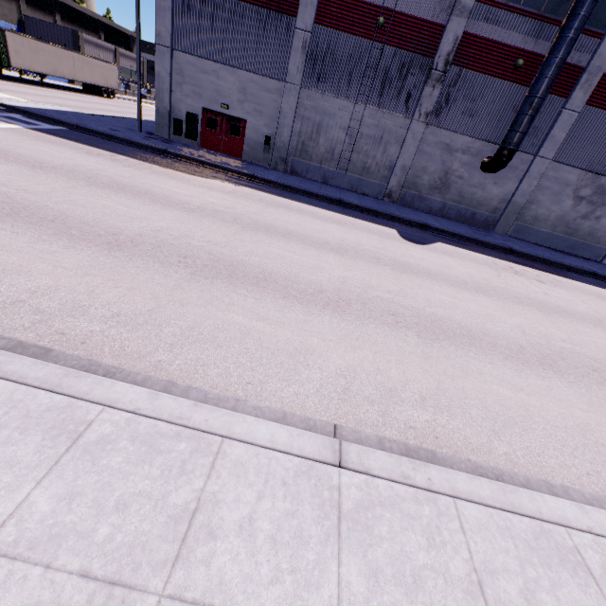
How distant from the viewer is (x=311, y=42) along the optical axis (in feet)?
57.1

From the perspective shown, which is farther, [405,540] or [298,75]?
[298,75]

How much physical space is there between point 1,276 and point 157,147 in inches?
576

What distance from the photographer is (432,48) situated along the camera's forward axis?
1695 centimetres

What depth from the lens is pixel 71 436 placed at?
279cm

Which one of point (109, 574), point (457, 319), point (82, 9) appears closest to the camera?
point (109, 574)

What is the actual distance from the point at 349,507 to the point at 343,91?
70.4ft

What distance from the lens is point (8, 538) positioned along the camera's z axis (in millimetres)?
2115

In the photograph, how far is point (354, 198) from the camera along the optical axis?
18.5 meters

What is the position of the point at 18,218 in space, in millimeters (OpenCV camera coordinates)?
(-6185, -1842, 6586)

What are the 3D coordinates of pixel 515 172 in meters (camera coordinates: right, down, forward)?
(13.58, -8.32, 19.36)

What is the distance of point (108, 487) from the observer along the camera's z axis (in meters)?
2.52

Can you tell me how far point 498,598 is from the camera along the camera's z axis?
2.53m

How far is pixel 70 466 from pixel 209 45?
2294 cm

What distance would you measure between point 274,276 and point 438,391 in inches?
168

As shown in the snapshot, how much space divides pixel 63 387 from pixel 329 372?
337 centimetres

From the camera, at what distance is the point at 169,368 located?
409cm

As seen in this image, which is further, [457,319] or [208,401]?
[457,319]

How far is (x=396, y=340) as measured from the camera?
6.15m

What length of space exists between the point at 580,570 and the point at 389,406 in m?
2.34

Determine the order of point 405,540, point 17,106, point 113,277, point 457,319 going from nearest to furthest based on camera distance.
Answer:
point 405,540
point 113,277
point 457,319
point 17,106

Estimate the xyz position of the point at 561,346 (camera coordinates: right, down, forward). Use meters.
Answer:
(6.80, 1.13, 7.95)
